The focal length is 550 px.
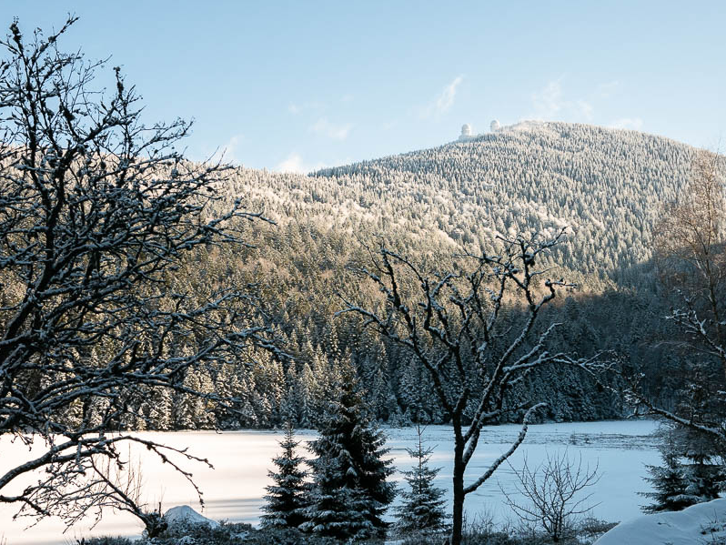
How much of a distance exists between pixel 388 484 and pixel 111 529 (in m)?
9.55

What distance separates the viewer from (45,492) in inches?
183

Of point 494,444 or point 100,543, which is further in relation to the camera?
point 494,444

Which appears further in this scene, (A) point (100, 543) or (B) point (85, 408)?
(A) point (100, 543)

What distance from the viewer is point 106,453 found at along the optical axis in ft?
14.1

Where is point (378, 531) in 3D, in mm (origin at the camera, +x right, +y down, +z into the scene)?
(446, 7184, 14922)

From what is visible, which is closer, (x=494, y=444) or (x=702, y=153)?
(x=702, y=153)

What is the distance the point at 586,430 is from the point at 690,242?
151 feet

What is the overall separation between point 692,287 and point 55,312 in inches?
562

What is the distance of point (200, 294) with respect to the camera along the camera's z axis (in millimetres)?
6626

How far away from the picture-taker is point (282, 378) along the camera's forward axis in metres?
72.5

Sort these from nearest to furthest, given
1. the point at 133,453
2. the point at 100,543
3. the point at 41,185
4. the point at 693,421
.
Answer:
the point at 41,185
the point at 693,421
the point at 100,543
the point at 133,453

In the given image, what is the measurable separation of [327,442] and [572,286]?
1181cm

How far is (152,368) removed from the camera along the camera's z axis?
208 inches

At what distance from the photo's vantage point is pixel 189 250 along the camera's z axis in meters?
5.51

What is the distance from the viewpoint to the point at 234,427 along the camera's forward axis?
73.1 m

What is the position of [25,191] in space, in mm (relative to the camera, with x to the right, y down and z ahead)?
(-3340, -796, 5600)

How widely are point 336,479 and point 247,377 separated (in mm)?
53883

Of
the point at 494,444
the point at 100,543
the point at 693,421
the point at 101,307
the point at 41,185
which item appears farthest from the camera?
the point at 494,444

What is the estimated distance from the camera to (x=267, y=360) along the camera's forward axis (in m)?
6.12

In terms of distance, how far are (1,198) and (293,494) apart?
46.1ft

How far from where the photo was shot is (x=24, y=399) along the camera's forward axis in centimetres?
397

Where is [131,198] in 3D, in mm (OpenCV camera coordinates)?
(-1982, -627, 4804)
